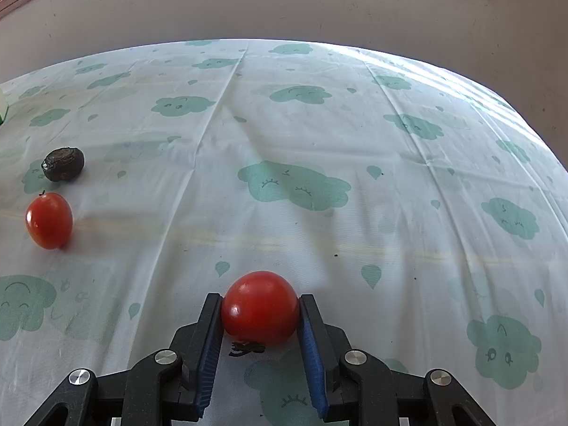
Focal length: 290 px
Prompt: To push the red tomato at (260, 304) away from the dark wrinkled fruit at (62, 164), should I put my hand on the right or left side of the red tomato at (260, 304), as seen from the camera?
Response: Left.

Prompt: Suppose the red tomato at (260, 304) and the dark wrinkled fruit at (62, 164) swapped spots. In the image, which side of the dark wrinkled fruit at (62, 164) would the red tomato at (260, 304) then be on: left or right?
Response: Left.

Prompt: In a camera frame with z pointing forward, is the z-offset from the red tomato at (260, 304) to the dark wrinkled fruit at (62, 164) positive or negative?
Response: Positive.

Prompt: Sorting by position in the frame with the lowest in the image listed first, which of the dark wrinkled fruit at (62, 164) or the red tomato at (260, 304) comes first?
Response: The red tomato.

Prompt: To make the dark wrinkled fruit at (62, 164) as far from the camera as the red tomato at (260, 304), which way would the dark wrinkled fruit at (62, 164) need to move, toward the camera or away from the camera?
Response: Toward the camera.

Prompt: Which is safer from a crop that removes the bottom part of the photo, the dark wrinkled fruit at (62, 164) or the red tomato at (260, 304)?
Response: The dark wrinkled fruit.

